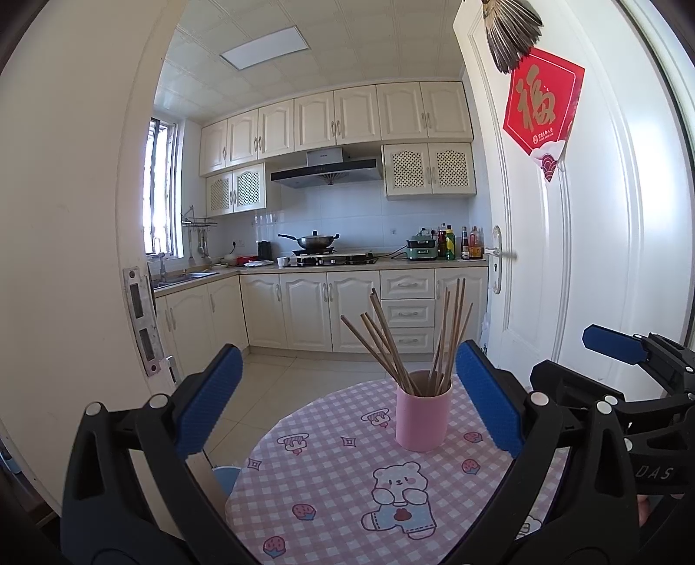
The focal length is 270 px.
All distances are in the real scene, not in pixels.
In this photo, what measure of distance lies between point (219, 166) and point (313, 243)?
1257 mm

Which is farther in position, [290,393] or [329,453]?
[290,393]

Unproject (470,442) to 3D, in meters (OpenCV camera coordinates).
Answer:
(0.187, 0.270, 0.320)

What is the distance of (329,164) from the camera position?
6.662 ft

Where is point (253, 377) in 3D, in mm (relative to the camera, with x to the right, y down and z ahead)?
(-733, 831, 1819)

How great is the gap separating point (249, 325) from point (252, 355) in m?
0.276

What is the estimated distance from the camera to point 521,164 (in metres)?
0.658

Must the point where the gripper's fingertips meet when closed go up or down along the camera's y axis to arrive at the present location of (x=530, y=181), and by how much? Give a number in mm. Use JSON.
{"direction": "up", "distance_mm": 285}

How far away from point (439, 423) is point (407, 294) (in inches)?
64.72

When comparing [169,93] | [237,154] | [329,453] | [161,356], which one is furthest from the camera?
[237,154]

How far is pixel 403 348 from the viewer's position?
6.564 feet

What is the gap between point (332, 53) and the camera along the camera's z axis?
4.797 feet

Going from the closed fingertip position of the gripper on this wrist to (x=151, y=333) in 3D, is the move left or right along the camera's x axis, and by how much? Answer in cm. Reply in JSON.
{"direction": "left", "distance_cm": 26.1}

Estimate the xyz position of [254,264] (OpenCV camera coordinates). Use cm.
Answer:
(-87.9, -3.3, 238.0)

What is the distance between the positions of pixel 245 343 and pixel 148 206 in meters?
1.515

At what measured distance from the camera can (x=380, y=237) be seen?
2460 mm

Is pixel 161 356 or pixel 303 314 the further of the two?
pixel 303 314

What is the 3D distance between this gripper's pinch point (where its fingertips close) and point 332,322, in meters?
2.000

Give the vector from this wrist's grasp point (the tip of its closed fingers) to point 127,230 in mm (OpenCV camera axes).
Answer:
(-269, -81, 109)

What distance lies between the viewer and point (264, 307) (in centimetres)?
218.9

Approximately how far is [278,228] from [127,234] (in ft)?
8.123

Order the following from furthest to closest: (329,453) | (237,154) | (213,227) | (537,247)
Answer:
(213,227), (237,154), (537,247), (329,453)

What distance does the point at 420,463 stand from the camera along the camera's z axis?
0.298 metres

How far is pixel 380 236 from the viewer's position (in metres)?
2.459

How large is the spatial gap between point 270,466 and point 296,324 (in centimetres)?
188.4

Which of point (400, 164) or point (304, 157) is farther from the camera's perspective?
point (304, 157)

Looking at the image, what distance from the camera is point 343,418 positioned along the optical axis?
425mm
